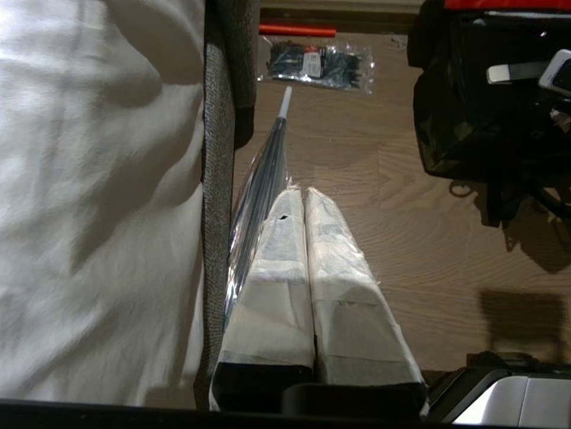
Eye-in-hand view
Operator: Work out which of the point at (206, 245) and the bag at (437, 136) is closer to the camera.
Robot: The point at (206, 245), I think.
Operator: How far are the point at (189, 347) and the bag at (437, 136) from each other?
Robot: Estimated: 21.1 inches.
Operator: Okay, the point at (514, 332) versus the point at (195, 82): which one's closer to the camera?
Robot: I'd say the point at (195, 82).
